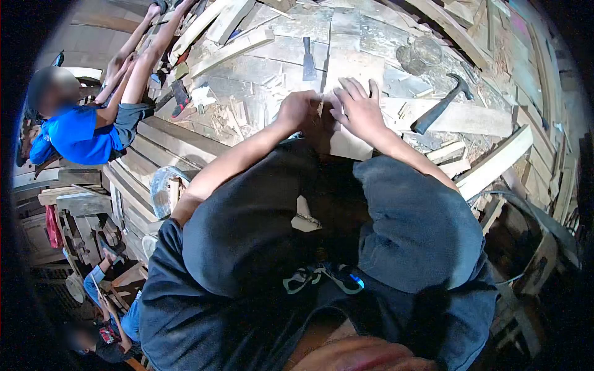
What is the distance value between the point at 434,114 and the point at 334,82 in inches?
13.90

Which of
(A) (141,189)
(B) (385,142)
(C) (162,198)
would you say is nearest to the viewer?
(B) (385,142)

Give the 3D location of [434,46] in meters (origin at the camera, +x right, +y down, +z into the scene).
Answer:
(0.487, -0.508, 0.438)

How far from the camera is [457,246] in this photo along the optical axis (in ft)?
0.425

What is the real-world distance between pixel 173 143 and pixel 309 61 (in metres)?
0.594

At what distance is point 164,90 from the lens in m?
0.705

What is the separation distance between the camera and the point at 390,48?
486 millimetres

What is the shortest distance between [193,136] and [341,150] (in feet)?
1.984

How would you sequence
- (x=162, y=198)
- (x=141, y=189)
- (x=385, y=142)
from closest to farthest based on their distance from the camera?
(x=385, y=142), (x=162, y=198), (x=141, y=189)

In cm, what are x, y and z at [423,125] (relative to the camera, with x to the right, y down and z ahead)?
(37.0, -17.5, 48.1)

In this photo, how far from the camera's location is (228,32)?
1.836 feet

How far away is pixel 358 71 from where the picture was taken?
0.391m

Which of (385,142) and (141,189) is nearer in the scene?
(385,142)

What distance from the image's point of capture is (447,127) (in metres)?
0.510

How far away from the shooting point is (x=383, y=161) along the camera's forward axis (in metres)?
0.347

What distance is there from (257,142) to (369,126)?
223 millimetres

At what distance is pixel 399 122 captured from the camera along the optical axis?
0.536m

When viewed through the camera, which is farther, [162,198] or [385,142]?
[162,198]

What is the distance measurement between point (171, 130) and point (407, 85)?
36.46 inches

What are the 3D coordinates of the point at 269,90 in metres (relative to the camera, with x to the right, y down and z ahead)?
(-0.121, -0.324, 0.604)

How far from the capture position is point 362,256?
0.249 meters

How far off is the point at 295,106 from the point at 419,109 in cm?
43.3
